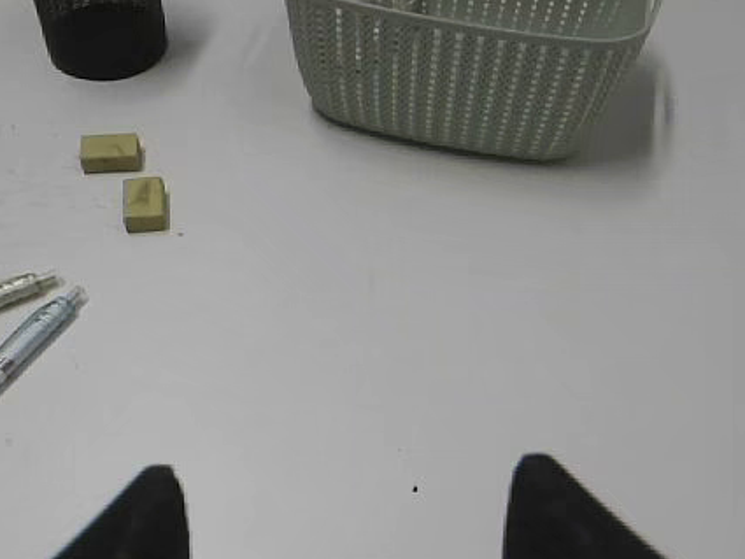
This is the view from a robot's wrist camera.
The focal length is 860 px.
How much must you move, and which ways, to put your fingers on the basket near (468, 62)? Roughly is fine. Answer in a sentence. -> Measured from the fingertips in the gripper frame, the basket lies 7 cm to the right, 2 cm up and 37 cm forward.
